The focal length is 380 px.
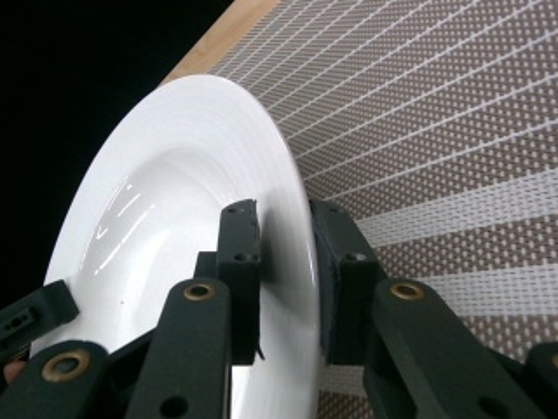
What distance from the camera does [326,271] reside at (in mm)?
77

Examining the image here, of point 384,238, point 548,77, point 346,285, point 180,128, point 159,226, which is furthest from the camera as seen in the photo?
point 159,226

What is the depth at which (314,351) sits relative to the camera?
0.244ft

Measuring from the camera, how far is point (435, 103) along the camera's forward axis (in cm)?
12.7

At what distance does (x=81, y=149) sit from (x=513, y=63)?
128.9cm

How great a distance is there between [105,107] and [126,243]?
118.6 cm

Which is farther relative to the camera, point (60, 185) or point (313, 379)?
point (60, 185)

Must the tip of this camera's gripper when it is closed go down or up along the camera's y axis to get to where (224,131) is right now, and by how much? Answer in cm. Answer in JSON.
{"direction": "up", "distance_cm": 3.3}

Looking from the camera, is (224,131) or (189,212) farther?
(189,212)

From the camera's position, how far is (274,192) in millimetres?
93

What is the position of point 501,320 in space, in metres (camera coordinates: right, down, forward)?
(0.054, 0.027, 0.096)

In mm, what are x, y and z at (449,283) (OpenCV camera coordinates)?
(46, 20, 107)

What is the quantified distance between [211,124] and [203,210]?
0.168 feet

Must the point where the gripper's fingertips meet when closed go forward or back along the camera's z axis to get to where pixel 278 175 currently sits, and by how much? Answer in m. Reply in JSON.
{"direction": "back", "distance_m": 0.020}

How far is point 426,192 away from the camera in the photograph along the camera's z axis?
120 mm

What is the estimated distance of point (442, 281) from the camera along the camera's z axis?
10.9 cm

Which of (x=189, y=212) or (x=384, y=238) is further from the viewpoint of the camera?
(x=189, y=212)

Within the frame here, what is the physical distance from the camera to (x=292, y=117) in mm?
186

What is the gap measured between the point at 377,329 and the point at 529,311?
4.9 cm

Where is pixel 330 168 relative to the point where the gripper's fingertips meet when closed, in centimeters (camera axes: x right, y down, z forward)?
(2.0, -2.3, 4.3)

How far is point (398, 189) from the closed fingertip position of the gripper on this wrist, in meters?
0.044

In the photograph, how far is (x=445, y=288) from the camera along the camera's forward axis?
0.108 meters

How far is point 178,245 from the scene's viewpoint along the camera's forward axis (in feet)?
0.620

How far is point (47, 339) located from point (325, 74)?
0.204 m

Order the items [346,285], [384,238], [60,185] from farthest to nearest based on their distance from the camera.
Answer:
1. [60,185]
2. [384,238]
3. [346,285]

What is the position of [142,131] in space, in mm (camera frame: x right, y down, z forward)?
(-70, -40, 188)

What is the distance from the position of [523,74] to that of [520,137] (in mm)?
19
